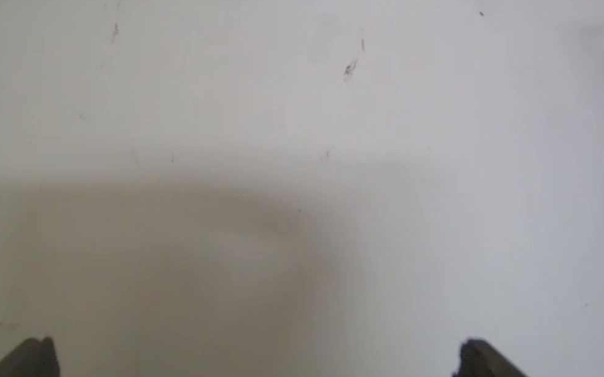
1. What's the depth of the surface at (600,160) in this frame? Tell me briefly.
Around 0.187 meters.
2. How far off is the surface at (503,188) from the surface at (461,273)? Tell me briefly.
Straight line: 0.038 meters.
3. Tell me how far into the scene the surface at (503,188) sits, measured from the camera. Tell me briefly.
About 0.175 meters.
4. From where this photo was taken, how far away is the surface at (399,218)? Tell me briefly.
0.163 meters or so.
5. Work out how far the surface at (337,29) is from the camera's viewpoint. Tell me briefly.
About 0.174 meters.
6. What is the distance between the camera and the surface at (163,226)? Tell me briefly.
Roughly 0.141 meters from the viewpoint.
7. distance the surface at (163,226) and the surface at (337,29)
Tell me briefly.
About 0.105 meters, straight-line.
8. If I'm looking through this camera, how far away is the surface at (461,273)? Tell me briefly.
Looks like 0.164 meters.
